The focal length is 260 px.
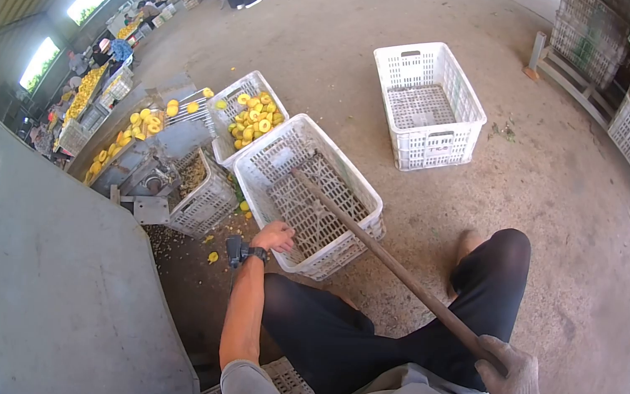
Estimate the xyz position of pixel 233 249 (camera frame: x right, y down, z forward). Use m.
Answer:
(-0.166, 0.108, 0.495)

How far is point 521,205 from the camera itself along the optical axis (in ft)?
2.669

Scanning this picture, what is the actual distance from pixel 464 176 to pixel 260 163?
34.02 inches

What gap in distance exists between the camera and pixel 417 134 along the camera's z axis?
82.0cm

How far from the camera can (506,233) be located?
1.200ft

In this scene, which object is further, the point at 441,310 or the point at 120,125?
the point at 120,125

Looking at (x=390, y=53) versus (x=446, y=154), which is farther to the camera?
(x=390, y=53)

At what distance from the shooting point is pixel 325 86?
1.430 metres

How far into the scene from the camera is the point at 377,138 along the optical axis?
120.0 cm

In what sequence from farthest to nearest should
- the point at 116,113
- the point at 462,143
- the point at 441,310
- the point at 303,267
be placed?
the point at 116,113, the point at 462,143, the point at 303,267, the point at 441,310

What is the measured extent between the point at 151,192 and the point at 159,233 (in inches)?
22.28

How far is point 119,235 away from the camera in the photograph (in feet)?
1.831

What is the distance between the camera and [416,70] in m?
1.119

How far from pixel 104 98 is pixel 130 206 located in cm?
310.3

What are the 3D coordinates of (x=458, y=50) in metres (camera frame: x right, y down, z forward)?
(0.911, -0.928, 1.251)

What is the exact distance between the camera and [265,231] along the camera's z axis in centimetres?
59.2

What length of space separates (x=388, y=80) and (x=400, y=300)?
1.032m

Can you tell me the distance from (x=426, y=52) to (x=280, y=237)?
1.090 metres

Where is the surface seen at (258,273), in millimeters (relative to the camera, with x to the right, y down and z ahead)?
(-112, 151, 483)

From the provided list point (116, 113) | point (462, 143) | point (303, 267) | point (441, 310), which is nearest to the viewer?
point (441, 310)

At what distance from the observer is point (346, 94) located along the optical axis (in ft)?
4.472

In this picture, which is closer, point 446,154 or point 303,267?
point 303,267

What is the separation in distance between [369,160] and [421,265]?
520 millimetres
